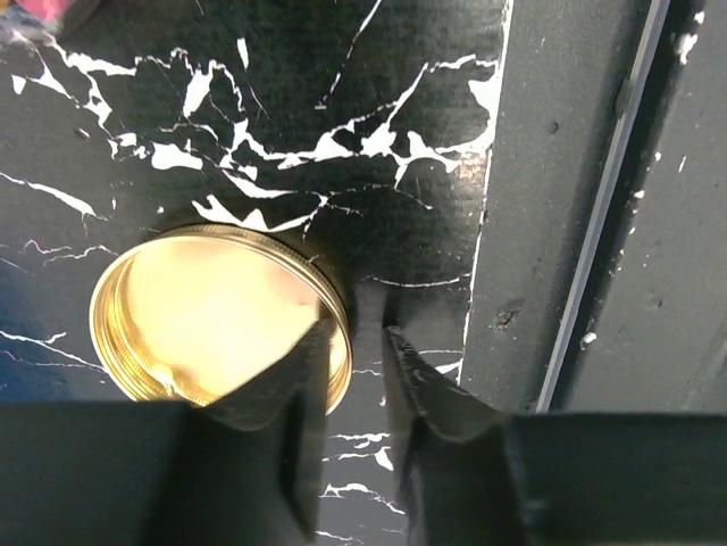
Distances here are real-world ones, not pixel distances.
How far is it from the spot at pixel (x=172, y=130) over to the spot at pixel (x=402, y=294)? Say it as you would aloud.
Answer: eight centimetres
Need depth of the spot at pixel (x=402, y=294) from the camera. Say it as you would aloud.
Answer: fourteen centimetres
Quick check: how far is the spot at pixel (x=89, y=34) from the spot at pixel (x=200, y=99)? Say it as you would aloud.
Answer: three centimetres
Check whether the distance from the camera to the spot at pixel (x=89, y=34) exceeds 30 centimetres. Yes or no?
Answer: no
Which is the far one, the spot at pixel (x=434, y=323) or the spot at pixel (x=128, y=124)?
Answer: the spot at pixel (x=434, y=323)
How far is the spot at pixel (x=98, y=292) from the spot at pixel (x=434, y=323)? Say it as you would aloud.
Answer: eleven centimetres
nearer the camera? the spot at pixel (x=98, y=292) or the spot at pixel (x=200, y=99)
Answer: the spot at pixel (x=200, y=99)
